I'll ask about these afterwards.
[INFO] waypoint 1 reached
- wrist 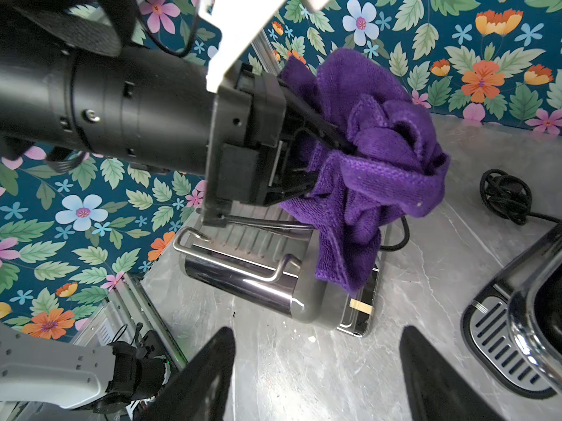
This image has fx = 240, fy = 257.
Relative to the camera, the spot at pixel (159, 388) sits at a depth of 51.0cm.
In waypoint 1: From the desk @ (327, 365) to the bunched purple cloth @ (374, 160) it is 38.1cm.
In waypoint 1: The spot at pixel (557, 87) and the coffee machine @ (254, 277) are 54.2cm apart.
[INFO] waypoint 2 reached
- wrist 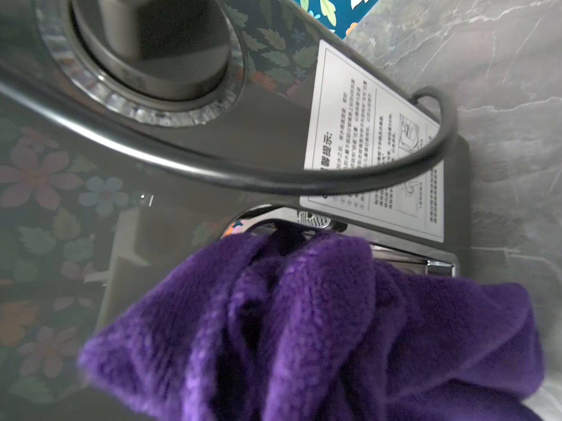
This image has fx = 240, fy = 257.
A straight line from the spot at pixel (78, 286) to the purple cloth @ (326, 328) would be 7.7cm long.
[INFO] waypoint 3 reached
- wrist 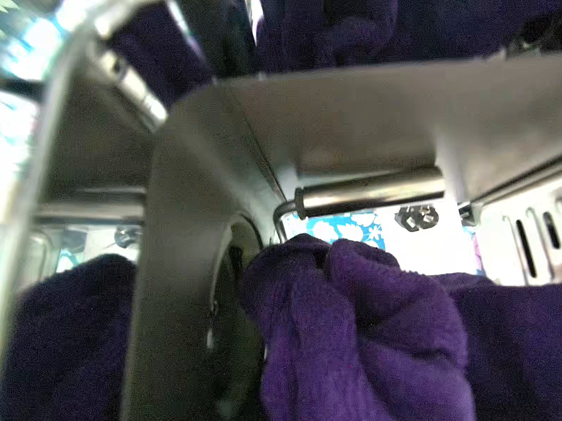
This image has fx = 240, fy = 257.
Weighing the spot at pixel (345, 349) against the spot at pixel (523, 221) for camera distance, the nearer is the spot at pixel (345, 349).
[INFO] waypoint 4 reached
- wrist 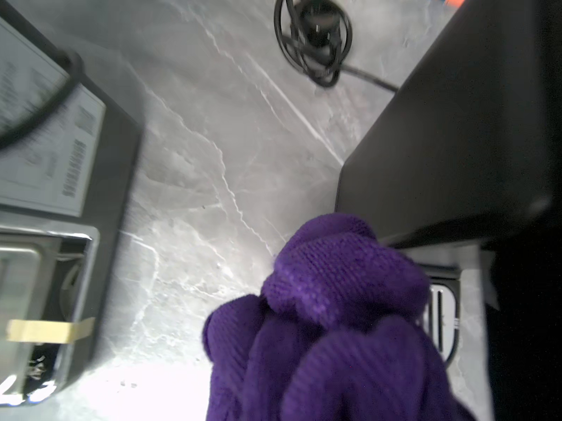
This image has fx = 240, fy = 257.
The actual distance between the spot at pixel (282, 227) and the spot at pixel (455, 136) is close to 17.3cm.
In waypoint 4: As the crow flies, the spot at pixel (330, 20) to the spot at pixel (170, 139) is 19.3cm.
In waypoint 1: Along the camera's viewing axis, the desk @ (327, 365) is 39.6cm out.
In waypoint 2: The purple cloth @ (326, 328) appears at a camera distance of 5.1cm.
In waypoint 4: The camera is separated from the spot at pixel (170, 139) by 25.2cm.
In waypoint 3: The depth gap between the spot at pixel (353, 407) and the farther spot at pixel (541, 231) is 6.8cm.
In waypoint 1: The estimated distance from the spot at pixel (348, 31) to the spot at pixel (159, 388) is 80.1cm.
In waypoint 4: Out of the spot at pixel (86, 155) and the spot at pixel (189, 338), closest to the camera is the spot at pixel (86, 155).
